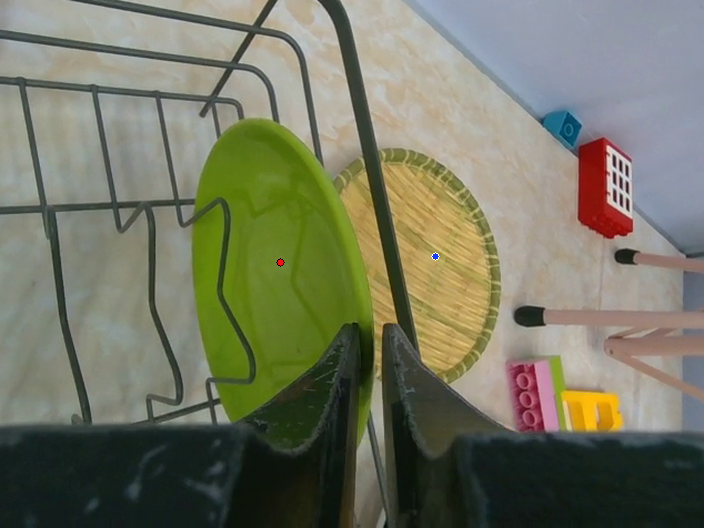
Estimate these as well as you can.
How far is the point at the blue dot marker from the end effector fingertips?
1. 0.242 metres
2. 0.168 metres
1.
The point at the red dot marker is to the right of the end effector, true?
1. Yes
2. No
2.
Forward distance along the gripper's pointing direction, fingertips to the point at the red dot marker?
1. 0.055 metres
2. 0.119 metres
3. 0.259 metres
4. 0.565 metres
1.
